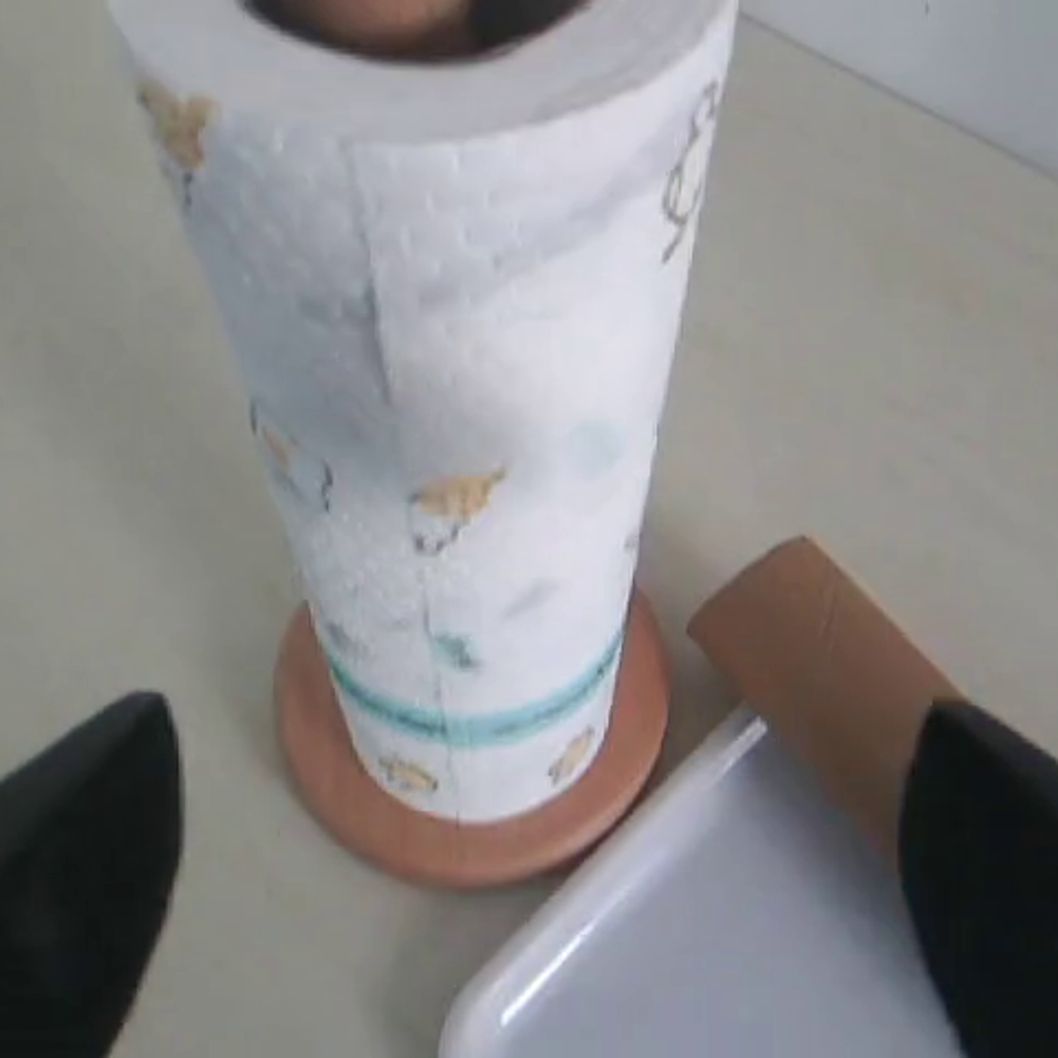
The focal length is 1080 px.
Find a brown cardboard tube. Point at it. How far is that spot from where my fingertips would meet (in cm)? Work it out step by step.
Where the fingertips would meet: at (554, 771), depth ≈ 12.0 cm
Brown cardboard tube: at (805, 644), depth ≈ 31.2 cm
Ahead = object depth − fingertip depth = 31.2 − 12.0 = 19.2 cm
Right of the fingertips ≈ 7.1 cm
Down from the fingertips ≈ 1.4 cm
Straight-line distance = √(ahead² + right² + down²) = √(19.2² + 7.1² + 1.4²) = 20.5 cm
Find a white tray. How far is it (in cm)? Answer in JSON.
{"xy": [735, 926], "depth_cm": 32.7}
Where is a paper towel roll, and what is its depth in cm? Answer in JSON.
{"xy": [441, 252], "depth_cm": 12.8}
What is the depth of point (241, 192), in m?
0.13
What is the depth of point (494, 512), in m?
0.18
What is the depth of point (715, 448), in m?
0.43
